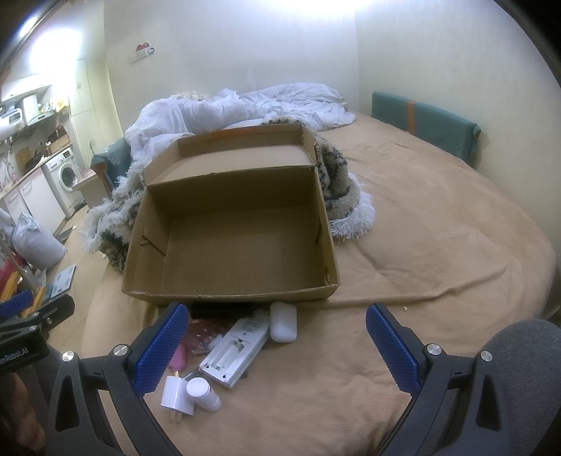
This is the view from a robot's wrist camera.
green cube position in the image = not in view
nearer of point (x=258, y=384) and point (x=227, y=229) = point (x=258, y=384)
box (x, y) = (x=231, y=242)
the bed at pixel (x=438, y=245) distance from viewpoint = 0.355 m
